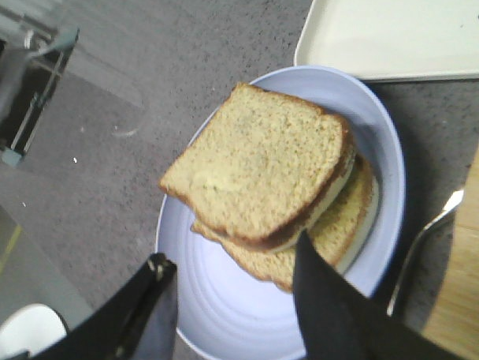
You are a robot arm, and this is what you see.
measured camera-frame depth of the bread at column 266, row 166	0.25 m
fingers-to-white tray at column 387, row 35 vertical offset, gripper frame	0.06 m up
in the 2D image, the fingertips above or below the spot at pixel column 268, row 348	above
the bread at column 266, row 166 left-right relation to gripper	right
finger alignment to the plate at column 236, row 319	0.01 m to the right; 0.13 m down
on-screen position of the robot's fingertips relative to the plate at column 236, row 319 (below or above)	above
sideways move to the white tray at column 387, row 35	0.11 m to the right
